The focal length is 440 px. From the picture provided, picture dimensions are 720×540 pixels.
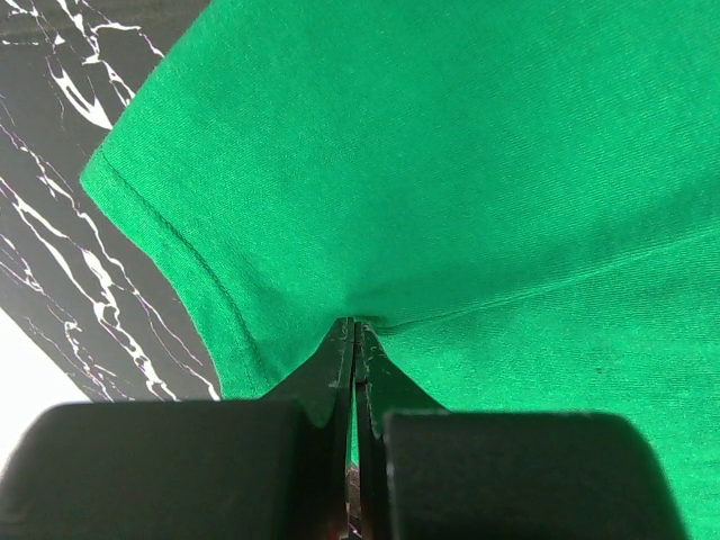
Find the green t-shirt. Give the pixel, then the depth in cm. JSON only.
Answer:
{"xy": [450, 169], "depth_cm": 11.0}

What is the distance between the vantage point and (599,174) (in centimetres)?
9.8

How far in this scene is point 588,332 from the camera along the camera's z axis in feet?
0.399

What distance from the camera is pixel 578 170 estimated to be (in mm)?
99

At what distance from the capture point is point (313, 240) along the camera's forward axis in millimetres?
139

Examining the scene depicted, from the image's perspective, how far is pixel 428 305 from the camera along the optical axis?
5.36 inches

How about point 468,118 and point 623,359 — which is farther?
point 623,359

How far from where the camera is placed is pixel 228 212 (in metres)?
0.146

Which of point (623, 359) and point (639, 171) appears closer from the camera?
point (639, 171)

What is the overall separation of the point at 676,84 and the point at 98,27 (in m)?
0.158

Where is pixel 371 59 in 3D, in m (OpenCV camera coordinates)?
(0.002, -0.050, 0.101)

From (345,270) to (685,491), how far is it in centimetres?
13.0

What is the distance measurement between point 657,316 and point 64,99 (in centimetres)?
20.5

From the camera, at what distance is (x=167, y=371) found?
9.65 inches

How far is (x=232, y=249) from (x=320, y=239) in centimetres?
3.7

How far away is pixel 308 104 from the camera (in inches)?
4.48

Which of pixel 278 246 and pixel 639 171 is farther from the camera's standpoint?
pixel 278 246

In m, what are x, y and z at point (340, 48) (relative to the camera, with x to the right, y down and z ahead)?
(-0.005, -0.053, 0.103)
